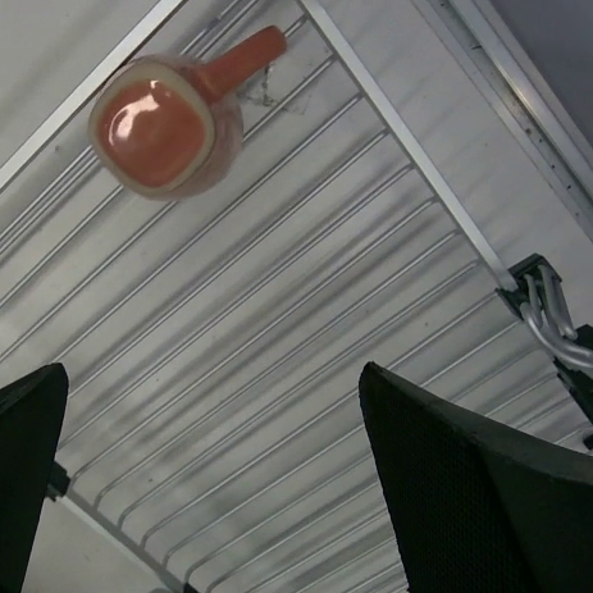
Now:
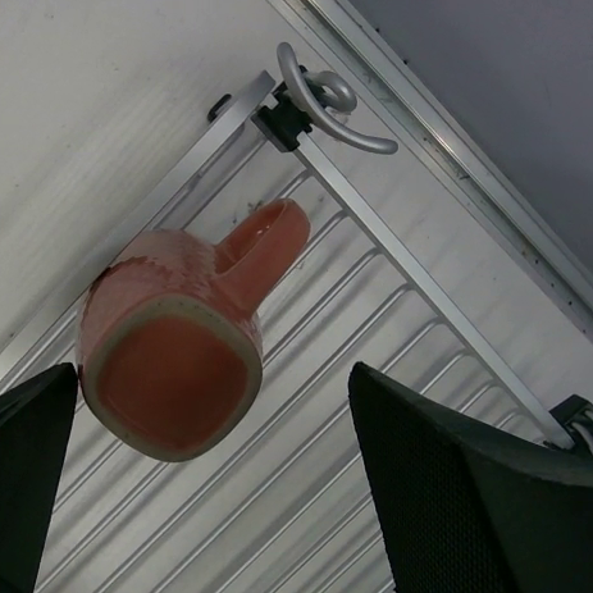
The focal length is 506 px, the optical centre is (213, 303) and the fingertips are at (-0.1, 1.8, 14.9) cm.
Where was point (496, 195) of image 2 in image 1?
[507, 69]
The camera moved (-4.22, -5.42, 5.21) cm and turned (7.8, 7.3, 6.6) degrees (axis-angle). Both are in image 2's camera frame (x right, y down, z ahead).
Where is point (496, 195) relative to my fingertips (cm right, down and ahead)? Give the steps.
In image 1: (507, 69)
Lens distortion: small
With the camera's turn undone = (507, 69) rotated by (-7.8, -7.3, -6.6) degrees = (392, 134)
Shift in x = 392 − 496 = -104 px
Pixels from centre = 392 − 213 = 179 px
Depth = (focal length × move right − pixels from centre × move ahead) ÷ shift = (506 × (-4.22) − 179 × 5.21) ÷ (-104) = (-2135.32 − 932.59) ÷ (-104) = -3067.91 ÷ (-104) = 29.5 cm
Right of the camera ≈ 16.7 cm
Down from the camera ≈ -6.4 cm
From the fingertips = (right, down, depth) − fingertips = (16.7, -6.4, 29.5) − (-0.1, 1.8, 14.9) = (16.8, -8.2, 14.6) cm
Would the fingertips close on that exact spot? no
